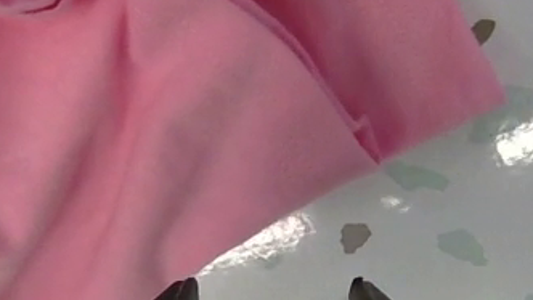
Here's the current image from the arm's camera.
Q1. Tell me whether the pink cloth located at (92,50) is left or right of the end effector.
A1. That's left.

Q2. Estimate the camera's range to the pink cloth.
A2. 16.2 cm from the camera.

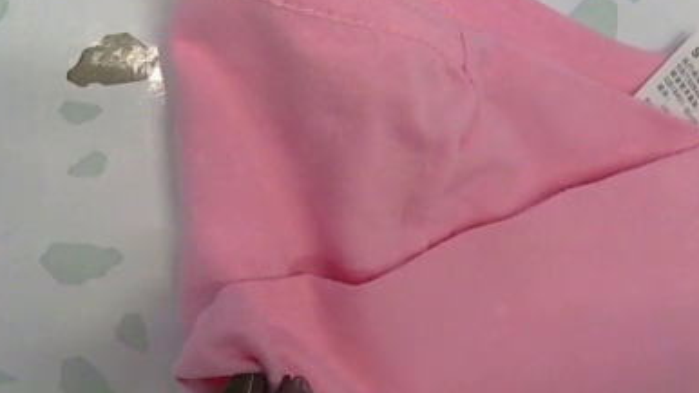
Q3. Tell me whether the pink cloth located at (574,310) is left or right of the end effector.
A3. That's right.

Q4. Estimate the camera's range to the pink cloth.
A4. 19.1 cm from the camera.

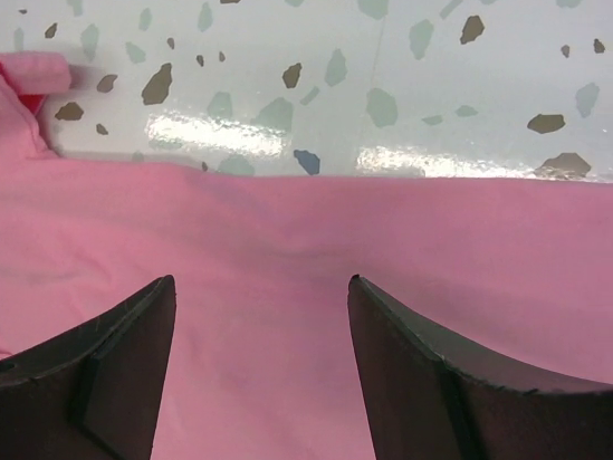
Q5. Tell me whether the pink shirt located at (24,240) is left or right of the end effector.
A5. That's left.

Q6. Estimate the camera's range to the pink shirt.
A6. 26.9 cm from the camera.

